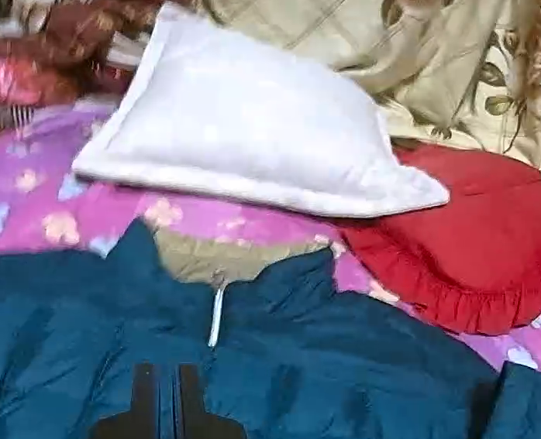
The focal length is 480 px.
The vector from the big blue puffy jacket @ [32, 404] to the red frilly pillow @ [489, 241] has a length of 19.4 in.
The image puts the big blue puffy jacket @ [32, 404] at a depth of 10.2 in.
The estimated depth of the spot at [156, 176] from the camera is 20.6 in.
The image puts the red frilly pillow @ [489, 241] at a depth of 20.5 in.
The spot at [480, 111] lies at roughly 31.1 in from the camera.
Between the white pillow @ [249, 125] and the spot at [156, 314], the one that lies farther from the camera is the white pillow @ [249, 125].
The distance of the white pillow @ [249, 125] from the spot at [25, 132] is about 12.5 in.
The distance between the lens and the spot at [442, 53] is 32.0 in.
